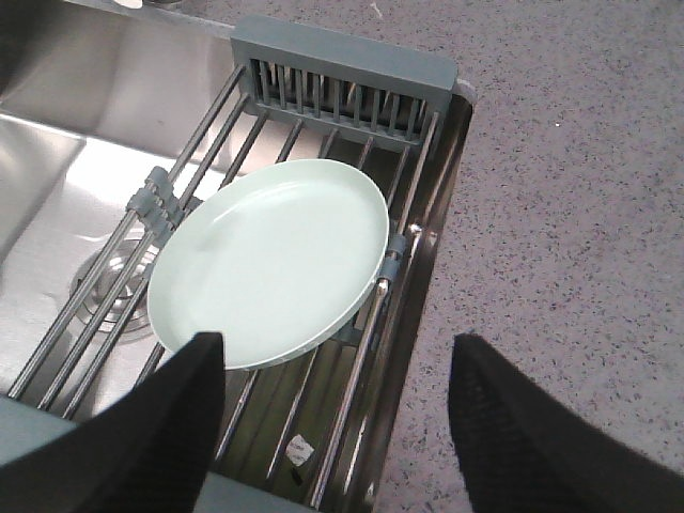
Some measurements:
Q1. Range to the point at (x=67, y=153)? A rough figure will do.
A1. 631 mm

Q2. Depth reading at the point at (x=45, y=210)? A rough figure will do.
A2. 611 mm

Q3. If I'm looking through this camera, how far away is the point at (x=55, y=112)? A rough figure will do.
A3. 601 mm

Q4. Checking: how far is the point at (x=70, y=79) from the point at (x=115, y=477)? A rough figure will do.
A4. 593 mm

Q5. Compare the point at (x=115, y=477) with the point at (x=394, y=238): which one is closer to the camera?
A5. The point at (x=115, y=477)

